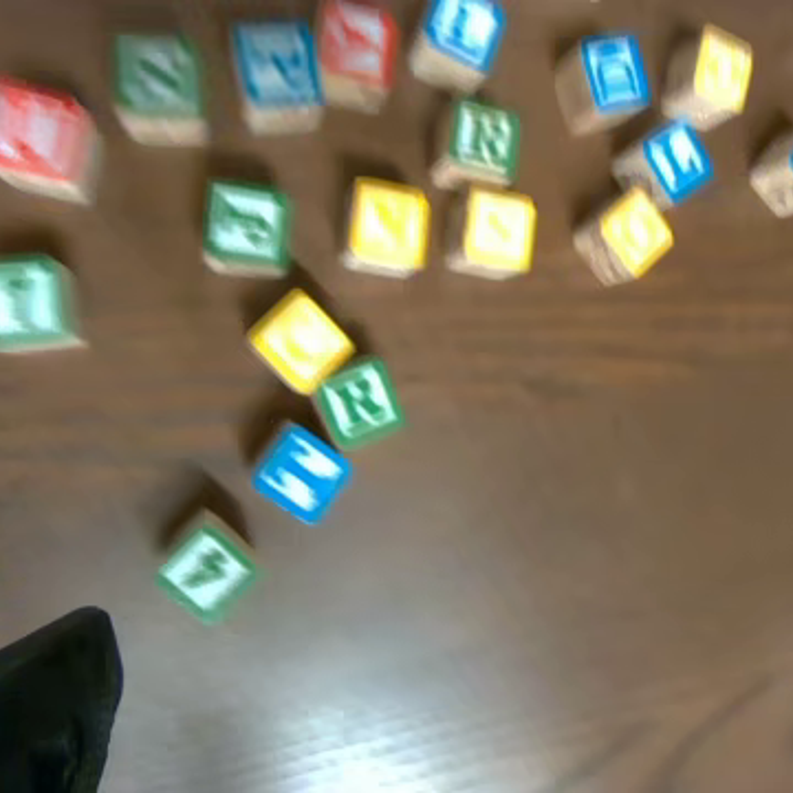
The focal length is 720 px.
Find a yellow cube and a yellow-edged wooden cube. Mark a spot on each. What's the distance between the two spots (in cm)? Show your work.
Yellow cube: pixel (300, 342), depth ≈ 29.0 cm
Yellow-edged wooden cube: pixel (388, 227), depth ≈ 30.0 cm
Offset in the image plane ≈ 6.0 cm
Depth offset = 30.0 - 29.0 = 1.0 cm
Distance = √(offset in the image plane² + depth offset²) = √(6.0² + 1.0²) = 6.1 cm
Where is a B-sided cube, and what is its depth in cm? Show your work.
Pixel: (40, 142)
Opposite edges: (25, 190), (53, 90)
Apparent size = √((53 - 25)² + (190 - 90)²) = 104 px
Actual size ≈ 3.8 cm
Distance from the camera = focal length × actual size / apparent size = 720 × 3.8 / 104 = 26.3 cm
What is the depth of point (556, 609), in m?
0.360
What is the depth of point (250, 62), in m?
0.281
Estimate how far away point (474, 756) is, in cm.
34.8
